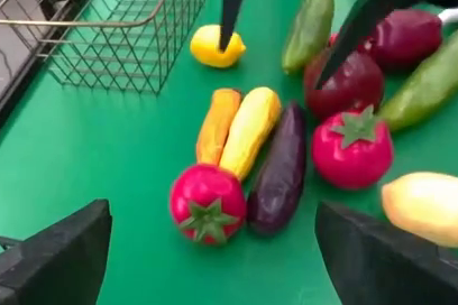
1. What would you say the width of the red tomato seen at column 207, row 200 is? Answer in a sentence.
A gripper closing on the red tomato seen at column 207, row 200 needs an opening of about 6.4 centimetres.
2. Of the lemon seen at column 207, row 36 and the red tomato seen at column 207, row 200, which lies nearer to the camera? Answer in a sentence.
Of the lemon seen at column 207, row 36 and the red tomato seen at column 207, row 200, the shallower in depth is the red tomato.
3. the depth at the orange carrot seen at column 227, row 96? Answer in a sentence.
Relative to the camera, the orange carrot seen at column 227, row 96 sits at a depth of 40.4 centimetres.
